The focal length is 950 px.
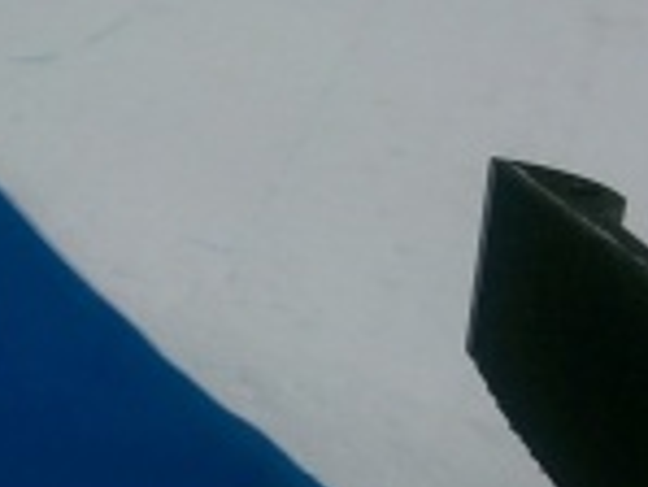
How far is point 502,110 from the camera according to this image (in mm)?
253

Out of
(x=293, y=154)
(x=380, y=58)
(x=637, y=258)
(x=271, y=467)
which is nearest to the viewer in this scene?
(x=637, y=258)

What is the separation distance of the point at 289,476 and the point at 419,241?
6.8 cm

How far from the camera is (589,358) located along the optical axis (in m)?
0.093

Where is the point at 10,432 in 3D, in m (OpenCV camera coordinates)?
(-0.063, 0.039, 0.184)

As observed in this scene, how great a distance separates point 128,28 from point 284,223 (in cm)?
10.0

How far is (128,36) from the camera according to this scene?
0.283 metres

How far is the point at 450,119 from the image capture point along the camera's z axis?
251mm

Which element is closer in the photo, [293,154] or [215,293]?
[215,293]

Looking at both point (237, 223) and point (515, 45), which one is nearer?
point (237, 223)

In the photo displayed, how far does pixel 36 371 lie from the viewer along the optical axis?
19.4 cm

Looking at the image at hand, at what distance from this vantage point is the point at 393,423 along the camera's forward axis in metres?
0.189

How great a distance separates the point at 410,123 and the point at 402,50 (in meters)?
0.032

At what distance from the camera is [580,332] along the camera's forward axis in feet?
0.310

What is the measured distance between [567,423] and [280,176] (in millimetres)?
149

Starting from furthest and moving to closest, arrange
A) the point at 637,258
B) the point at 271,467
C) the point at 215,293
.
the point at 215,293 > the point at 271,467 > the point at 637,258

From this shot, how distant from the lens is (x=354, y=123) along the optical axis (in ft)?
0.826

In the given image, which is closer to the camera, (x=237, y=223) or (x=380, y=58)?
(x=237, y=223)

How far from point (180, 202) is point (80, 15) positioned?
3.80 inches

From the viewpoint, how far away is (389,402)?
193 millimetres

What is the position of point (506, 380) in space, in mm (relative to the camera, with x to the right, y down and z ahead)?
(19, 15, 109)

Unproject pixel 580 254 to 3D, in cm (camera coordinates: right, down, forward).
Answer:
(2.3, 0.1, 9.4)

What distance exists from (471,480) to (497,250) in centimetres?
8.3
